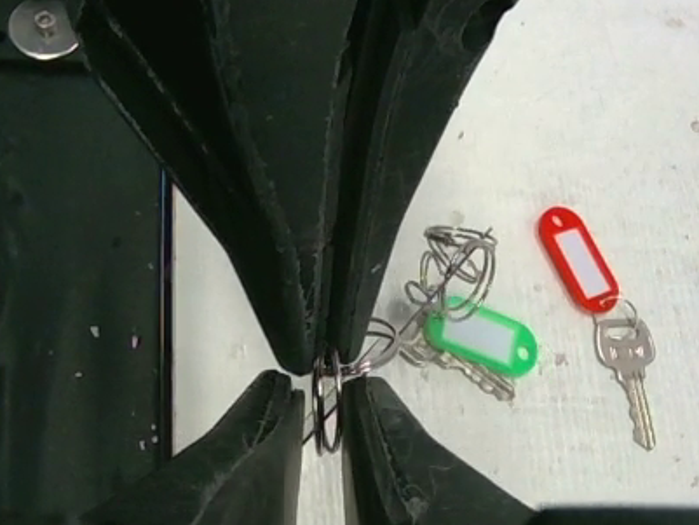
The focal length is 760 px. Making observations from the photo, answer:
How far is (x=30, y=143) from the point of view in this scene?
0.293 metres

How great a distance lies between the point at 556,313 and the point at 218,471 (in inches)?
9.54

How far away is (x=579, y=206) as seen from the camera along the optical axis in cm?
33.1

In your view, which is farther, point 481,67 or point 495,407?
point 481,67

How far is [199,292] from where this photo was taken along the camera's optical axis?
0.945 feet

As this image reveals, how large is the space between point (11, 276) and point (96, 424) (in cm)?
6.4

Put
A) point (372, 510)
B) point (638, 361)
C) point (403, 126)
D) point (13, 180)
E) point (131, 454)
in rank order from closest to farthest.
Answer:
point (372, 510), point (403, 126), point (131, 454), point (13, 180), point (638, 361)

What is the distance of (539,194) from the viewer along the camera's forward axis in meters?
0.330

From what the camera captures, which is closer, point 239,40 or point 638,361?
point 239,40

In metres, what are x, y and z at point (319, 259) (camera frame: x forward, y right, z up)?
(0.127, -0.005, 0.000)

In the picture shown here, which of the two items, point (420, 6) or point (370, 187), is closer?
point (420, 6)

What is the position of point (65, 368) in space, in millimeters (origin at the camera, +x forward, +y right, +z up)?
(268, -102, -38)

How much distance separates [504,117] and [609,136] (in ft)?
0.163

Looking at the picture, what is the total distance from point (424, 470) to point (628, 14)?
13.47 inches

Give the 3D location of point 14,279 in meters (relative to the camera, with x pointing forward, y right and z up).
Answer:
(0.274, -0.123, -0.006)

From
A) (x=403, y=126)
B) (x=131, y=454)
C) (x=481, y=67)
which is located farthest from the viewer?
(x=481, y=67)

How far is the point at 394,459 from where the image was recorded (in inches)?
3.76

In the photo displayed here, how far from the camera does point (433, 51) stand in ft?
0.353

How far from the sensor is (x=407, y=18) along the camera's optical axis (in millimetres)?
101

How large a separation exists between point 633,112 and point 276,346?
0.884 feet

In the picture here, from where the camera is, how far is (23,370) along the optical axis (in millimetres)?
264

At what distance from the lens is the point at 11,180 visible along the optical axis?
28.7 cm

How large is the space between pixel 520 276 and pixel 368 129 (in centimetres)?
21.2
